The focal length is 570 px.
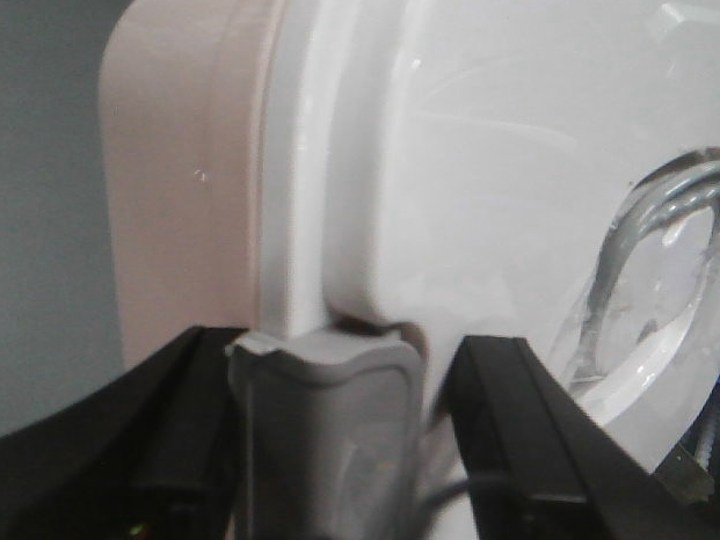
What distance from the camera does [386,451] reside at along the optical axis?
0.323 ft

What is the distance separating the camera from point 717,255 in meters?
0.205

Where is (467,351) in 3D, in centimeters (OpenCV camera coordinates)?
(2.0, 1.5, 10.9)

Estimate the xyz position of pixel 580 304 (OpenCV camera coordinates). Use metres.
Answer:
(0.057, 0.009, 0.151)

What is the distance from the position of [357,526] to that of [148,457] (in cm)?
4.1

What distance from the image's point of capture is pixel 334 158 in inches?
3.38

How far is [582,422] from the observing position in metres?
0.087

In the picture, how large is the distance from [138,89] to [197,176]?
2.2 centimetres

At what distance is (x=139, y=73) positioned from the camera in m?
0.102

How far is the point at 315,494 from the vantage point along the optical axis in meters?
0.093

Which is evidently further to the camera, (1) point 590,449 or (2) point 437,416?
(2) point 437,416

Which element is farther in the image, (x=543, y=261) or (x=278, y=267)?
(x=543, y=261)

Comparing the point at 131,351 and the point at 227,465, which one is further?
the point at 131,351

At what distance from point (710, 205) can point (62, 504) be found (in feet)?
0.597

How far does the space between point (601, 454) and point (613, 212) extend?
8.2cm

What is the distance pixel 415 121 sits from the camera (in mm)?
86

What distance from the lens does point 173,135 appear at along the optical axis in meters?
0.098

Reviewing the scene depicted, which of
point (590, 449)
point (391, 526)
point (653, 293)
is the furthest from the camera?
point (653, 293)

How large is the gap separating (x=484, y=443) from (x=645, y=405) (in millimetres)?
164

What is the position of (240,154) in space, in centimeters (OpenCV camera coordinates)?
(-1.9, -1.8, 8.8)

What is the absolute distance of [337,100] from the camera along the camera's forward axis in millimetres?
83

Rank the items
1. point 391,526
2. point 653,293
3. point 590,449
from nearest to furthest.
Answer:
point 590,449
point 391,526
point 653,293
